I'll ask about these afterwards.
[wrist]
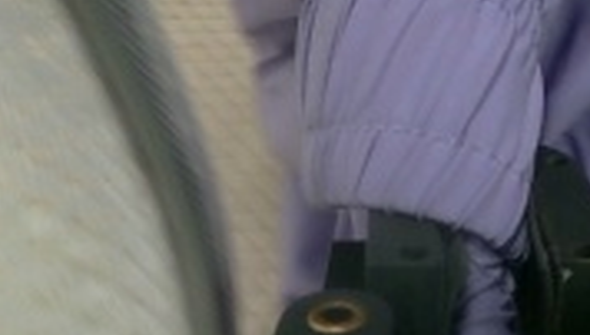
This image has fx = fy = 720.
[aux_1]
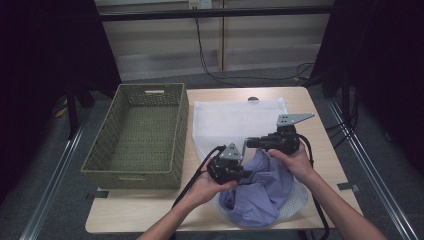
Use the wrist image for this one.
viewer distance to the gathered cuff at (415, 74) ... 0.088 m
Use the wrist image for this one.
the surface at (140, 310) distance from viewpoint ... 0.190 m
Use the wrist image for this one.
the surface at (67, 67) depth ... 0.234 m
